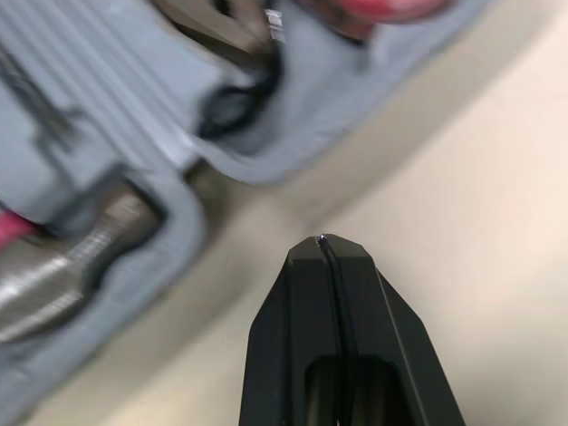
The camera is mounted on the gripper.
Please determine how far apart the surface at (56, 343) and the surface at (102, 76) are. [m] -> The distance is about 0.074 metres.
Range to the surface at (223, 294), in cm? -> I'd say 9.9 centimetres.
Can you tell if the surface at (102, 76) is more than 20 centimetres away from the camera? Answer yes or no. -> no
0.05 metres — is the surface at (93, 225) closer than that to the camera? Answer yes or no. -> no
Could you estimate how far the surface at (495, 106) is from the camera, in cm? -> I'd say 10.4 centimetres.
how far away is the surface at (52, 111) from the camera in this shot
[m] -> The camera is 0.102 metres from the surface at (52, 111).
